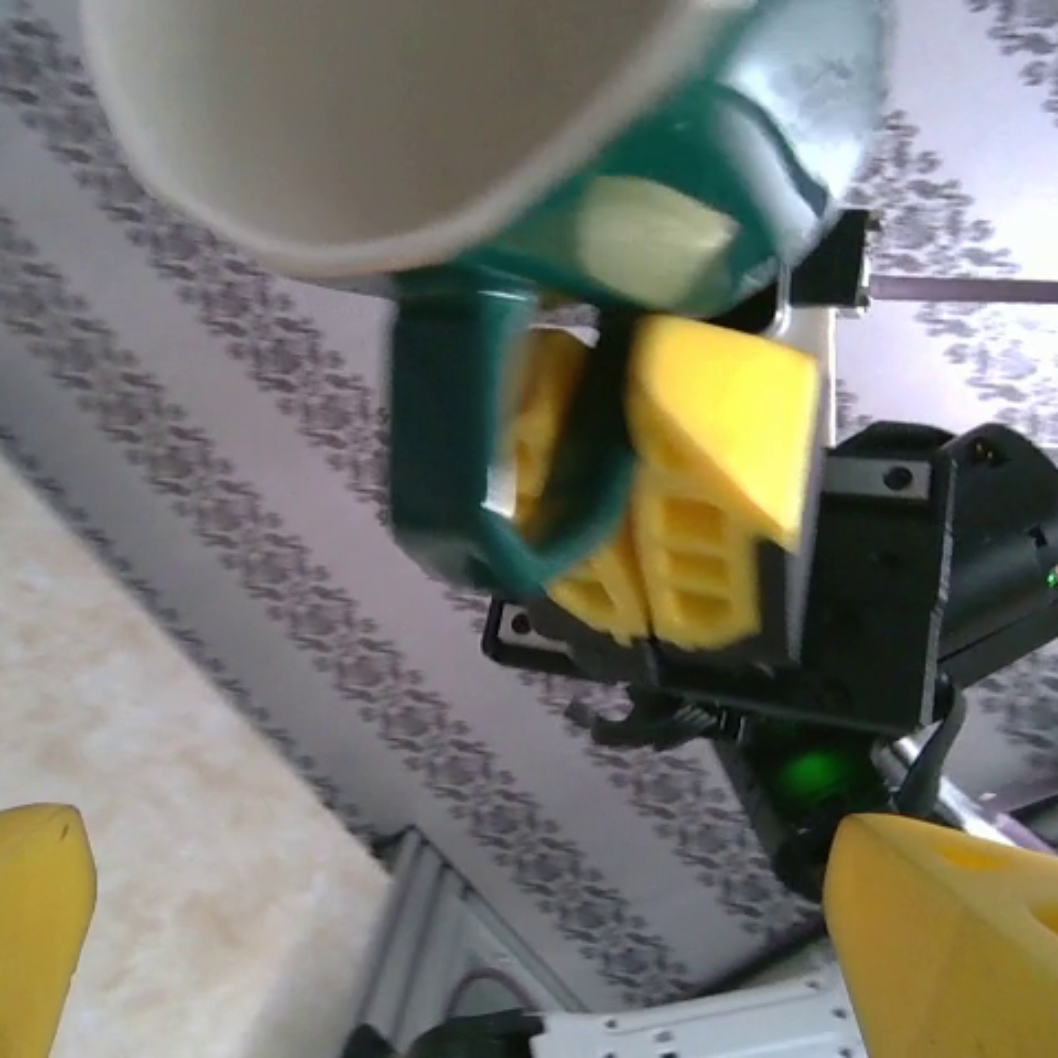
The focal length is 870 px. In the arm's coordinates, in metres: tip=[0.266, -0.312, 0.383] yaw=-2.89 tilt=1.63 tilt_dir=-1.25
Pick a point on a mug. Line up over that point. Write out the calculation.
Mug: at (448, 419)
Spot straight below the gripper: left of the picture
Offset right in the picture ≈ -0.032 m, after correcting for the viewing angle (in raw pixels, the point is right of the landing spot)
Offset up in the picture ≈ 0.020 m
Picture right, in the arm's axes = (cos(yaw), sin(yaw)) = (cos(-2.89), sin(-2.89)) = (-0.969, -0.249)
Picture up, in the arm's axes = (-sin(yaw), cos(yaw)) = (0.249, -0.969)
Move = offset right · picture right + offset up · picture up = -0.032 · (-0.969, -0.249) + 0.020 · (0.249, -0.969) = (0.036, -0.011) m
Goal = tip + move = (0.266, -0.312) + (0.036, -0.011) = (0.302, -0.323) m
Length of the move = √(0.036² + (-0.011)²) = 0.038 m
Already lined up (within 0.02 m)? 0.038 ≥ 0.02, so no
